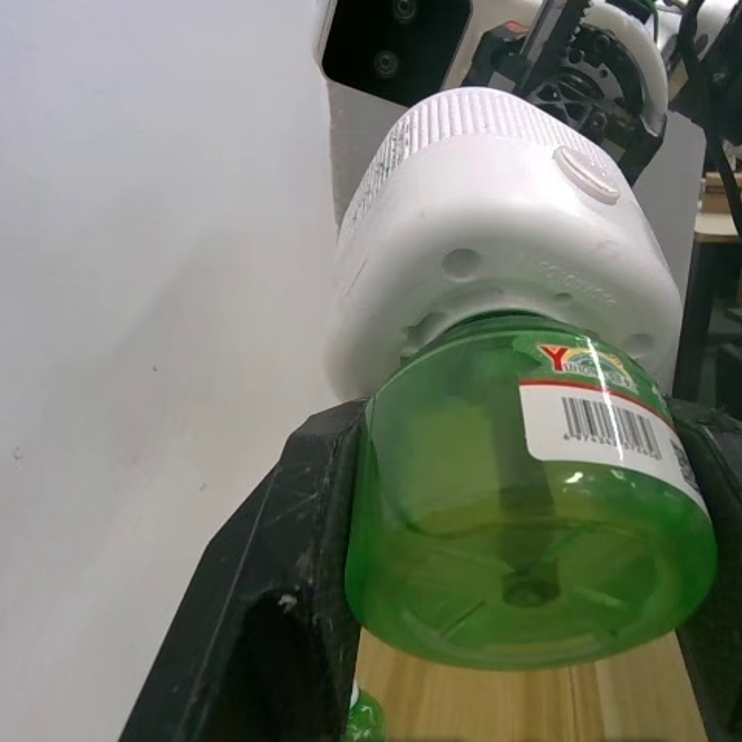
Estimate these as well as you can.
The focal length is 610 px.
Give me the width of the green translucent plastic liquid bottle at (534, 532), please. Report lengths in centimeters. Number only.
4
